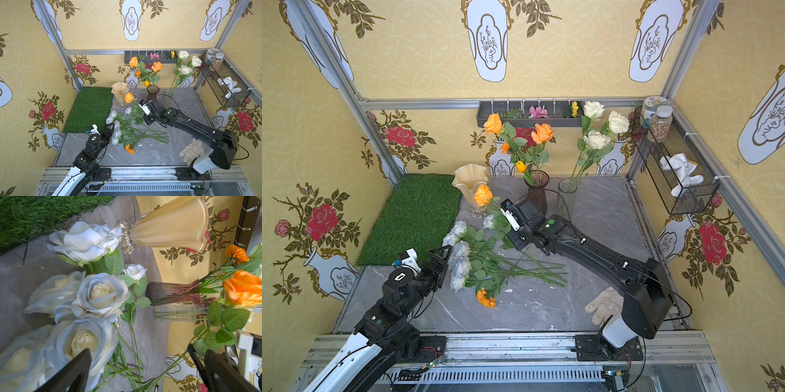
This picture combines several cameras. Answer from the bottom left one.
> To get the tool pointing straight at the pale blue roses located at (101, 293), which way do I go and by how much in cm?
left: 6.4 cm and up: 0.9 cm
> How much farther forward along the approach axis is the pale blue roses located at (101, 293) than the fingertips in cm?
8.4 cm
